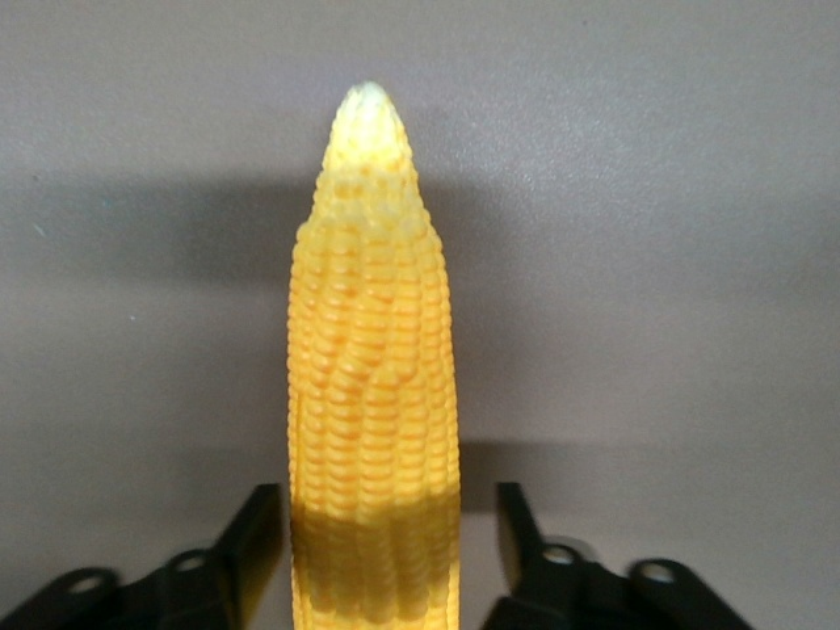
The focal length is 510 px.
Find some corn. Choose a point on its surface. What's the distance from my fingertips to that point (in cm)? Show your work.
Where the fingertips would meet: at (389, 501), depth ≈ 16.4 cm
Corn: at (374, 475), depth ≈ 12.5 cm
Forward = object depth − fingertip depth = 12.5 − 16.4 = -3.9 cm
Right of the fingertips ≈ -0.1 cm
Down from the fingertips ≈ -2.1 cm
Total distance = √(forward² + right² + down²) = √((-3.9)² + (-0.1)² + (-2.1)²) = 4.4 cm
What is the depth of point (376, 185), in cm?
12.4
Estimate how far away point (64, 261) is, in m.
0.149
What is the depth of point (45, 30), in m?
0.134
